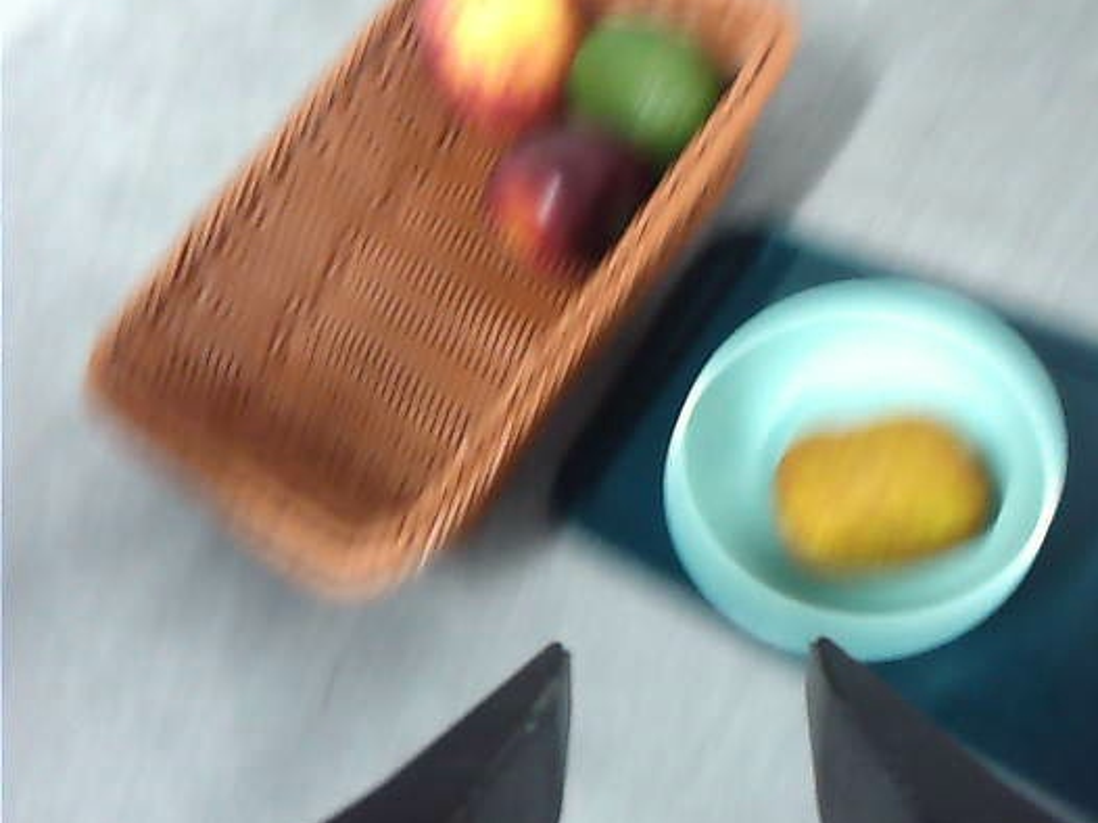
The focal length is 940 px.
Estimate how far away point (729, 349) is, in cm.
31.9
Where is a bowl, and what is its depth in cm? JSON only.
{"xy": [846, 354], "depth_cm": 32.8}
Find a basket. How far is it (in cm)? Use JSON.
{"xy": [337, 356], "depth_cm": 42.1}
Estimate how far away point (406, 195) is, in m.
0.446
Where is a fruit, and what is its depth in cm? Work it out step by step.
Pixel: (641, 82)
Edge pixels: (615, 132), (673, 31)
Apparent size = √((673 - 615)² + (132 - 31)²) = 116 px
Actual size ≈ 5.0 cm
Depth = focal length × actual size / apparent size = 940 × 5.0 / 116 = 40.5 cm
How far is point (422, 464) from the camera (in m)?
0.388
